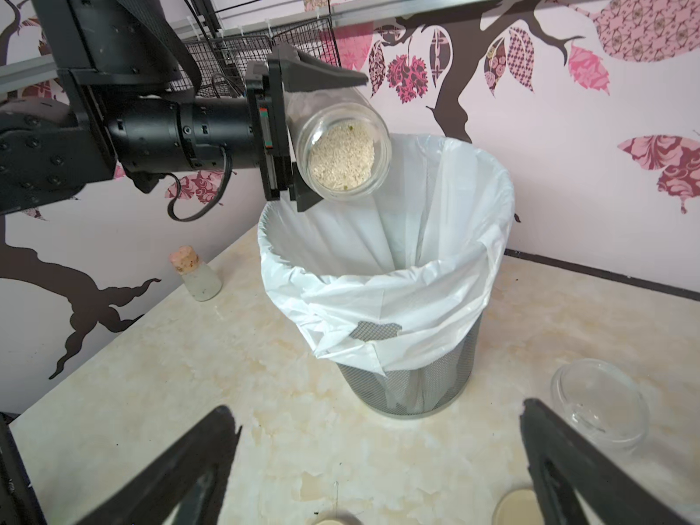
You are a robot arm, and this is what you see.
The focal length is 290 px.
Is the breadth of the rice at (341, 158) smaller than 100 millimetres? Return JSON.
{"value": true}
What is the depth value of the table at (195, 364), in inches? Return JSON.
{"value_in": 21.4}
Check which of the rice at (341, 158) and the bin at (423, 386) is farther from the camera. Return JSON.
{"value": "bin"}
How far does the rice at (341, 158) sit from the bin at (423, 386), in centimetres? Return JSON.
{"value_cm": 26.1}
